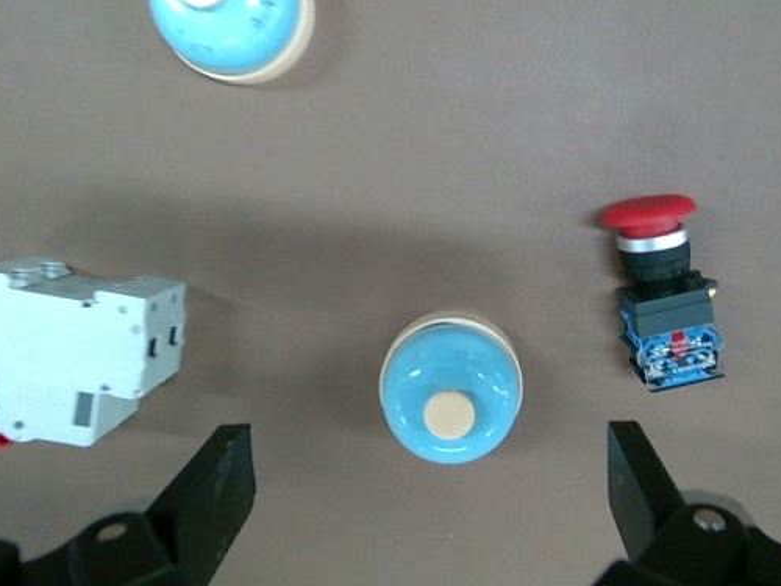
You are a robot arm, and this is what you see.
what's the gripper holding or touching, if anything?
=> The gripper isn't holding or touching any of the objects.
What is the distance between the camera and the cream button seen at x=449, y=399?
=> around 23.9 centimetres
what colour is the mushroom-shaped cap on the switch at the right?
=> The mushroom-shaped cap is red.
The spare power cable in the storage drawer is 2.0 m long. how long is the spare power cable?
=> The spare power cable is 2.0 m long.
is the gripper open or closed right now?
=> It's open.
